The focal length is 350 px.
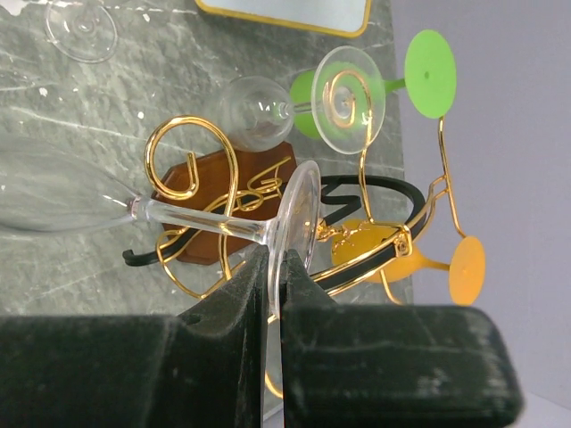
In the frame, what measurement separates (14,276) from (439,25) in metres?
0.691

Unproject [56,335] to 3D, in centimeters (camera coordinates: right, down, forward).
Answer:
(-2.4, 1.2, 3.5)

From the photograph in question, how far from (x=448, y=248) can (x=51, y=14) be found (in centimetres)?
68.7

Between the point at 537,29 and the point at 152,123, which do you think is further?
the point at 537,29

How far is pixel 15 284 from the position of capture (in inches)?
14.03

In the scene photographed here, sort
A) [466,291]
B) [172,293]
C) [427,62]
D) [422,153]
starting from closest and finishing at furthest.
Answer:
[427,62] < [466,291] < [172,293] < [422,153]

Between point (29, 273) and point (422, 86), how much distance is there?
0.429m

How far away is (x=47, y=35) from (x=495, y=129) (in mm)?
607

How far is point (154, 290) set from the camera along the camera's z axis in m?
0.441

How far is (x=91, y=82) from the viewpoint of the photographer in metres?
0.377

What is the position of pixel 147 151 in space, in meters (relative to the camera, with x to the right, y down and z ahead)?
(-0.069, -0.029, 0.167)

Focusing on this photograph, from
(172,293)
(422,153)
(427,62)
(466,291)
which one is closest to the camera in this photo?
(427,62)

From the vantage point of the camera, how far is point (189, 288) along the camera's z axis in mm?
460

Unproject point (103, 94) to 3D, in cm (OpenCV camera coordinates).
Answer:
(-20.9, -13.0, 38.5)

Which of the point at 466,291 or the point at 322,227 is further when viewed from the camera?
the point at 466,291

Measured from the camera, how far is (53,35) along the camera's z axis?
354 mm

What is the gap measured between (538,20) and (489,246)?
0.347 m

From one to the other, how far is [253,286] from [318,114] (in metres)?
0.147

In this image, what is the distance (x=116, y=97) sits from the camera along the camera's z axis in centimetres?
39.3

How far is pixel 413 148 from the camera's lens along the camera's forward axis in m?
0.681

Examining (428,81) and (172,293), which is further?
(172,293)

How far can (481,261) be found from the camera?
37.5cm

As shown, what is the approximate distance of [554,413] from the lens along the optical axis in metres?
0.545
